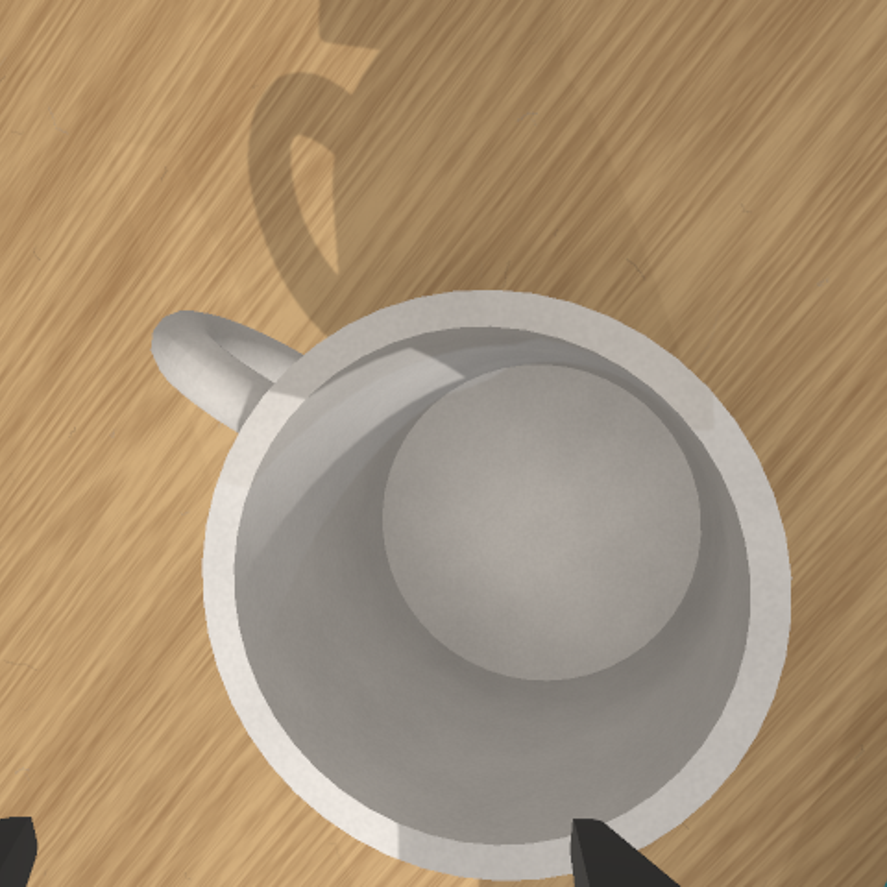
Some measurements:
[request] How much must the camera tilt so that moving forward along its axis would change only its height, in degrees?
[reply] 11
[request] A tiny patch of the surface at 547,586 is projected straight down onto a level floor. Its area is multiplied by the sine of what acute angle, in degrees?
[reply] 90
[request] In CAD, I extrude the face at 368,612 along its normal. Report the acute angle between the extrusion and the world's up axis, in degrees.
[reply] 88
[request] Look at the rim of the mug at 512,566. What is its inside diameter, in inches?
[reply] 3
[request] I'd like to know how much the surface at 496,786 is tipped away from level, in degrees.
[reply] 89
